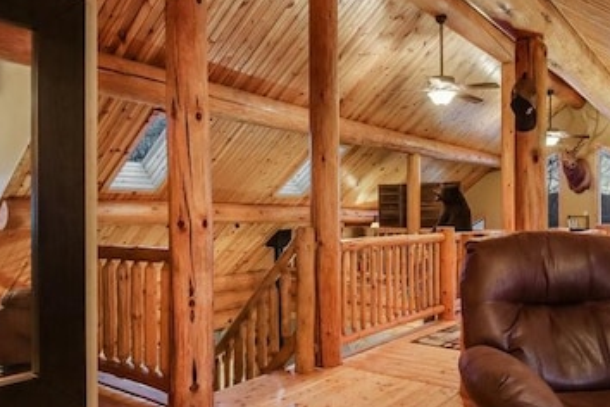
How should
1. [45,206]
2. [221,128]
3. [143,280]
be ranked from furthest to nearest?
[221,128] → [143,280] → [45,206]

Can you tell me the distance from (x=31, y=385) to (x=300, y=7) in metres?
4.23

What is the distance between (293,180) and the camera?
8.15 meters

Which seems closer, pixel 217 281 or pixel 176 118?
pixel 176 118

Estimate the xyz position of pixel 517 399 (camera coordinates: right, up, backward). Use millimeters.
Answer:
(631, -581, -1499)

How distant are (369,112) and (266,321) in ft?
14.3

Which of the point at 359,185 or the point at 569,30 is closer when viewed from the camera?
the point at 569,30

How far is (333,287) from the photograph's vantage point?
373cm

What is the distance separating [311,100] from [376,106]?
3886 millimetres

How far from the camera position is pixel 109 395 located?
11.2 feet

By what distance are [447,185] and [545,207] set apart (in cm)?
445

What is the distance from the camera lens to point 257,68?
5918 mm

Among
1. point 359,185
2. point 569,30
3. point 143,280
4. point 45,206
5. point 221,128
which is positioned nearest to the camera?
point 45,206

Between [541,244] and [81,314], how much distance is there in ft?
6.73

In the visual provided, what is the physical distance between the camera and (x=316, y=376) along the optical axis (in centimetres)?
356

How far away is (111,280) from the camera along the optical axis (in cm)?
350

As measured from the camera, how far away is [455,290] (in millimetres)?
5333

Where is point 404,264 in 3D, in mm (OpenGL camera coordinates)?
(921, -563, -4828)

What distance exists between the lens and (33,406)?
2390 mm

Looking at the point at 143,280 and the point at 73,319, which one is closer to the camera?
the point at 73,319

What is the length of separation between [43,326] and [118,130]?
10.9 ft

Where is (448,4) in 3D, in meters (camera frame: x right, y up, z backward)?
(1.26, 1.72, -4.58)

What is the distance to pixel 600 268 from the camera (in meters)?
2.15
